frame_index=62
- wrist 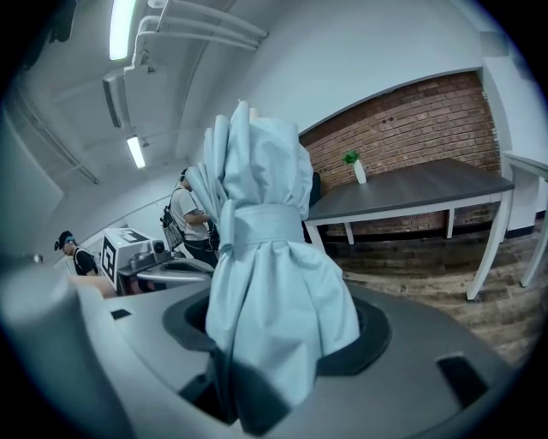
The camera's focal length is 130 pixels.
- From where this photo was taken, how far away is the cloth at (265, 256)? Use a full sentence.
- The range from the camera to the cloth at (265, 256) is 8.1 cm.
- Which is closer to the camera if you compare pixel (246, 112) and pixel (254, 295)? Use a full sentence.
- Comparing pixel (246, 112) and pixel (254, 295), the smaller distance from the camera belongs to pixel (254, 295).
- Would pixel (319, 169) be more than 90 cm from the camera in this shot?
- Yes.
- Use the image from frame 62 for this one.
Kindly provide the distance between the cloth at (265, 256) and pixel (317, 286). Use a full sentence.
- The distance separating the cloth at (265, 256) and pixel (317, 286) is roughly 3.8 cm.
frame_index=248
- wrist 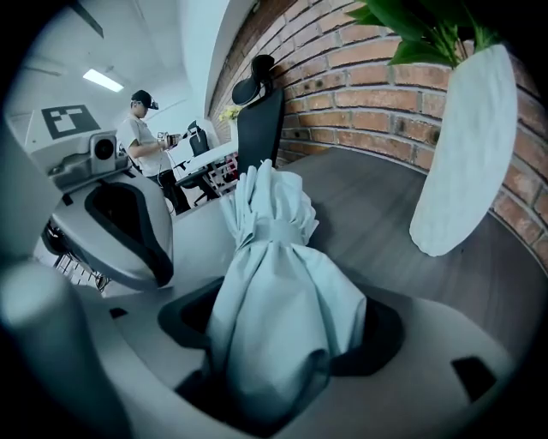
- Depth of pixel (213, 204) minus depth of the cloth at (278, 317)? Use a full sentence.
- Along the optical axis, pixel (213, 204) is offset behind the cloth at (278, 317) by 25.3 cm.
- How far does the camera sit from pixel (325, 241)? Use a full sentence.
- Along the camera's viewing axis, pixel (325, 241) is 15.6 cm out.
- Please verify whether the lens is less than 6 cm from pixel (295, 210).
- No.
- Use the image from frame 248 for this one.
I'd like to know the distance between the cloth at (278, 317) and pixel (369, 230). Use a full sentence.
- A straight line from the cloth at (278, 317) to pixel (369, 230) would be 15.8 cm long.
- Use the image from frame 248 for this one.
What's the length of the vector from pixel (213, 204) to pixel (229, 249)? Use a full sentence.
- The segment joining pixel (213, 204) and pixel (229, 249) has a length of 16.7 cm.
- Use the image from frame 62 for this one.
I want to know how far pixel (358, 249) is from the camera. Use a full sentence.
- In camera coordinates, pixel (358, 249) has a depth of 132.4 cm.
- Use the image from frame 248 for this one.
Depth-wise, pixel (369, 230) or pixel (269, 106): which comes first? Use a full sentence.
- Of pixel (369, 230) and pixel (269, 106), the camera is closer to pixel (369, 230).
